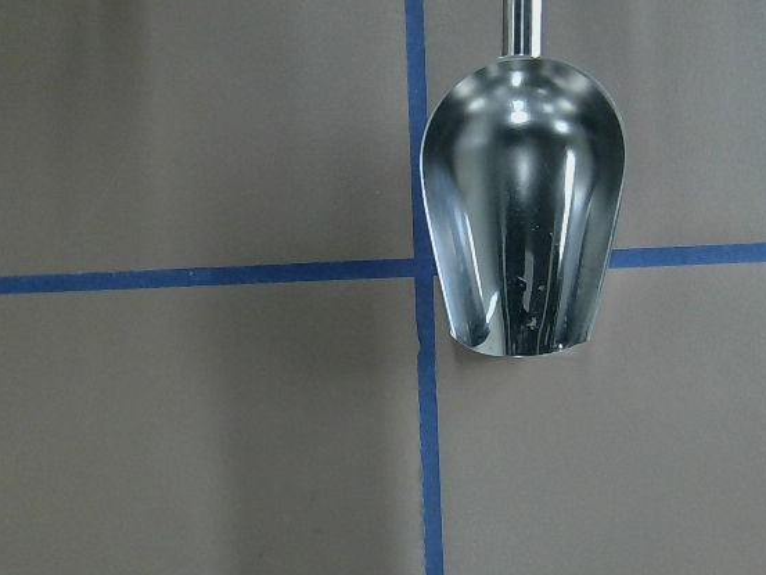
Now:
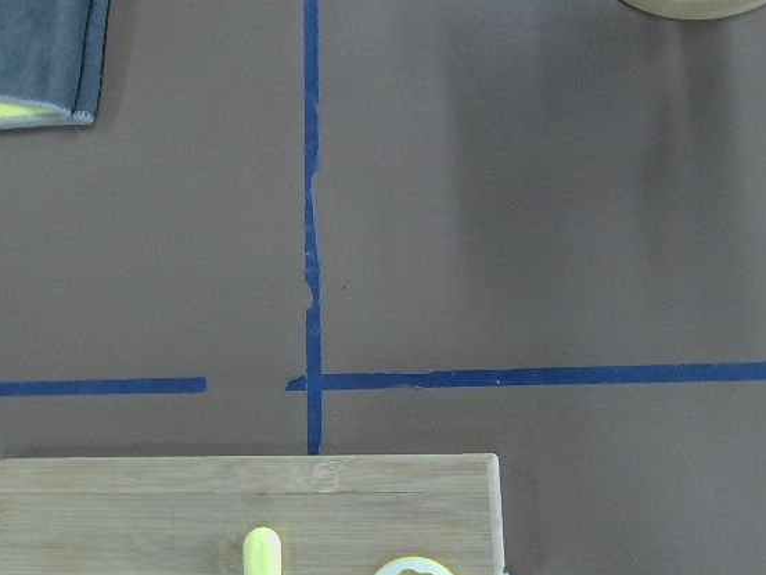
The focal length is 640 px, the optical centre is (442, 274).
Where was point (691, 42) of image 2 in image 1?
out of view
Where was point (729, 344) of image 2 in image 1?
[128, 252]
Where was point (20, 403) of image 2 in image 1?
out of view
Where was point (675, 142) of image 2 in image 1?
[86, 46]
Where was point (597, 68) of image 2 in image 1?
out of view
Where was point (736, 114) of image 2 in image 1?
[145, 19]
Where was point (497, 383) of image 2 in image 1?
out of view
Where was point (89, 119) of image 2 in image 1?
out of view
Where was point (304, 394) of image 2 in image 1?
out of view
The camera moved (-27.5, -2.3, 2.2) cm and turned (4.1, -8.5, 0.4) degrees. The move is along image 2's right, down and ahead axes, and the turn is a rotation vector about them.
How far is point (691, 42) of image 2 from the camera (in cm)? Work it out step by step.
Match in image 1: out of view, so can't triangulate
Depth by eye ≈ 36.8 cm
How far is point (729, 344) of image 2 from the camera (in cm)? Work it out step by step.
Match in image 1: (128, 252)
Lens distortion: small
Without the rotation = (128, 252) rotated by (-4.1, 8.5, -0.4) degrees = (239, 300)
Parallax in x = 239 - 729 = -490 px
Pixels from centre = 239 - 442 = -203 px
Depth = (focal length × move right - pixels from centre × move ahead) / parallax = (640 × (-27.5) - (-203) × 2.2) / (-490) = (-17600 - (-446.6)) / (-490) = -17153.4 / (-490) = 35.0 cm
